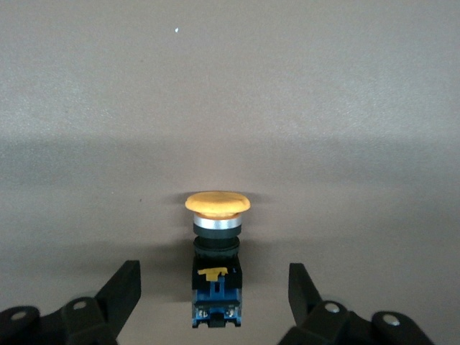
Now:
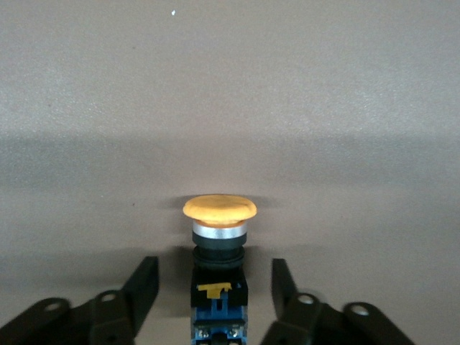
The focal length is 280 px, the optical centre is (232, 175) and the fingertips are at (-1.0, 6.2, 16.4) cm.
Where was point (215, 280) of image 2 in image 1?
[213, 265]
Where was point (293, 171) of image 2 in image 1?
[283, 170]
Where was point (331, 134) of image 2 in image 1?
[317, 137]
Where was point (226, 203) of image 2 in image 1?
[223, 198]
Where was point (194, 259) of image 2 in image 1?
[195, 247]
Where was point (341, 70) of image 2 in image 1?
[325, 80]
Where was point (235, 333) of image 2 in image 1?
[231, 313]
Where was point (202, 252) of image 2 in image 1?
[202, 241]
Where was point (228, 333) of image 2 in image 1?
[225, 313]
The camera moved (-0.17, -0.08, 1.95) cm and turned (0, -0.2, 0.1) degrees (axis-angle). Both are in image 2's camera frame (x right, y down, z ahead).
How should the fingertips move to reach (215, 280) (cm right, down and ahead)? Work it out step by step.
Same point in image 1: (213, 265)
Lens distortion: small
Without the rotation = (213, 265) rotated by (0, 0.2, -0.1) degrees = (214, 265)
Shift in y = 265 − 280 = -15 px
Pixels from centre = 265 − 175 = 90 px
Depth = (focal length × move down − pixels from centre × move ahead) ÷ shift = (280 × (-0.08) − 90 × 1.95) ÷ (-15) = (-22.4 − 175.5) ÷ (-15) = -197.9 ÷ (-15) = 13.2 cm
Right of the camera = (x − centre x) × depth ÷ focal length = (215 − 232) × 13.2 ÷ 280 = -0.8 cm
Down from the camera = (y − centre y) × depth ÷ focal length = (280 − 175) × 13.2 ÷ 280 = 5.0 cm
Offset = (right, down, depth) − fingertips = (-0.8, 5.0, 13.2) − (-1.0, 6.2, 16.4) = (0.2, -1.2, -3.2) cm
Between the fingers? maybe
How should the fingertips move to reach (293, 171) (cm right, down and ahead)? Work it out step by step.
Same point in image 1: (283, 170)
Lens distortion: small
Without the rotation = (283, 170) rotated by (0, 0.2, -0.1) degrees = (284, 170)
Shift in x = 284 − 293 = -9 px, too small to triangulate
Depth ≈ 16.7 cm
Right of the camera = (x − centre x) × depth ÷ focal length = (293 − 232) × 16.7 ÷ 280 = 3.6 cm
Down from the camera = (y − centre y) × depth ÷ focal length = (171 − 175) × 16.7 ÷ 280 = -0.2 cm
Offset = (right, down, depth) − fingertips = (3.6, -0.2, 16.7) − (-1.0, 6.2, 16.4) = (4.6, -6.4, 0.3) cm
Between the fingers? no
